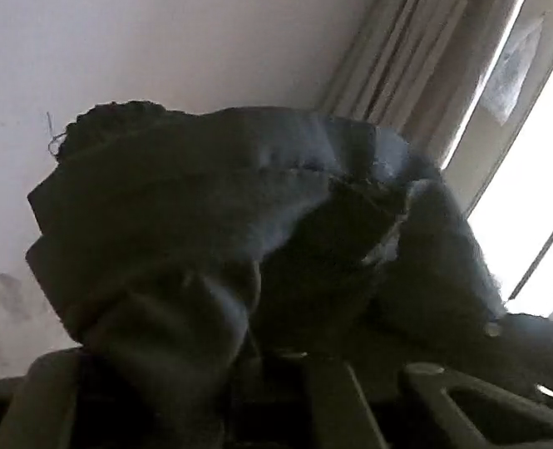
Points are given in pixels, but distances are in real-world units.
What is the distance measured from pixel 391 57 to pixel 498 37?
30.7 centimetres

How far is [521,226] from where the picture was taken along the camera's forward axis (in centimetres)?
217.7

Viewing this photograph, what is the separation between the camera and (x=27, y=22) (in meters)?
1.276

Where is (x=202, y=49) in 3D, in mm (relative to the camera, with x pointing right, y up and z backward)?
(-187, 455, -1548)

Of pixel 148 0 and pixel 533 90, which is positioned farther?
pixel 533 90

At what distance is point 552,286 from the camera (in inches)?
101.88

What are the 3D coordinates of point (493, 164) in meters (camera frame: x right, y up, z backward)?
(0.664, 0.171, -1.786)

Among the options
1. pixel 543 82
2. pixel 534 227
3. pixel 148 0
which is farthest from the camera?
pixel 534 227

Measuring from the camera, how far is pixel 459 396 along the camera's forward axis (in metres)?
0.090

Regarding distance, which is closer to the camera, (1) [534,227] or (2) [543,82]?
(2) [543,82]

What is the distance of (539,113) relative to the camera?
5.865ft

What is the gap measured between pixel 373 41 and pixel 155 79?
0.616 m

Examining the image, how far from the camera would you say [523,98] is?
1.746 meters

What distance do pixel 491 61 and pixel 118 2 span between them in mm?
935

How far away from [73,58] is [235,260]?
4.668ft

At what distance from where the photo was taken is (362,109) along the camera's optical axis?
1648 millimetres

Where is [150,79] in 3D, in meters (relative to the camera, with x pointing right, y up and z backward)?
(-0.319, 0.372, -1.525)

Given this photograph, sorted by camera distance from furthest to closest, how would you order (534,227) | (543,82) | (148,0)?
(534,227) → (543,82) → (148,0)

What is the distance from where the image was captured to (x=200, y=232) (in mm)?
105

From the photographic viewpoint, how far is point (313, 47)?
1.728 metres

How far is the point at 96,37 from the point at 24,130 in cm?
29.5

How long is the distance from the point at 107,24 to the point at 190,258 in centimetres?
142.2
